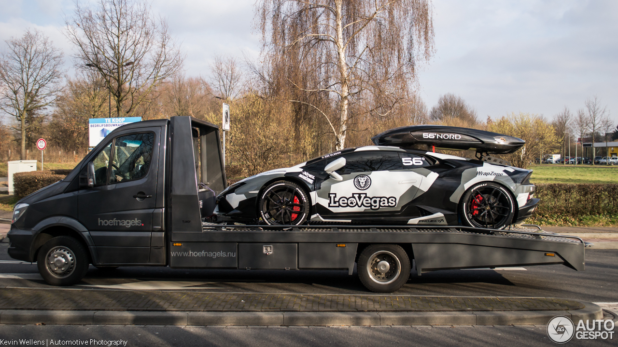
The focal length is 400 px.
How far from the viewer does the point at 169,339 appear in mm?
3984

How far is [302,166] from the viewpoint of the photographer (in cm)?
607

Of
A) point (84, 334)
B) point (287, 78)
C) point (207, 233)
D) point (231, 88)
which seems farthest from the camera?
point (231, 88)

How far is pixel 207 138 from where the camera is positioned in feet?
21.6

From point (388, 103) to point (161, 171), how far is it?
10120 mm

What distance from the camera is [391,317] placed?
4.35 m

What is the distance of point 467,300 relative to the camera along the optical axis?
4910mm

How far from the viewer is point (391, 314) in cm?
439

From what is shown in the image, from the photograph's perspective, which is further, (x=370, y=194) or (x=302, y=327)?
(x=370, y=194)

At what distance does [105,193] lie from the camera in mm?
5418

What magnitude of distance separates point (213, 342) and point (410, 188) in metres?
3.39

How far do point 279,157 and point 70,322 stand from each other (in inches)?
534

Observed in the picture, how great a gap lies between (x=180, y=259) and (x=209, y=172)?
5.92 ft

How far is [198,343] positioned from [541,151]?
87.4ft

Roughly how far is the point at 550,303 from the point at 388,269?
1.94 metres

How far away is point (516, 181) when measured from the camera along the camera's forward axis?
5.79 metres

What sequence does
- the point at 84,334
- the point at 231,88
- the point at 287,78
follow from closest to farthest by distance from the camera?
1. the point at 84,334
2. the point at 287,78
3. the point at 231,88

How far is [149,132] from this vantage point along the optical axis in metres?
5.54

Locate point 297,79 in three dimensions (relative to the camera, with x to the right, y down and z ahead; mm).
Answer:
(-420, -3351, 14219)

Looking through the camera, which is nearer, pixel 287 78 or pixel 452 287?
pixel 452 287

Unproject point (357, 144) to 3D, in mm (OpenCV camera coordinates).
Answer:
(1823, -1097, 15047)

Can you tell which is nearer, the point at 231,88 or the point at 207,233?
the point at 207,233

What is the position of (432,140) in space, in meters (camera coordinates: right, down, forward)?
(1.93, -0.51, 6.23)
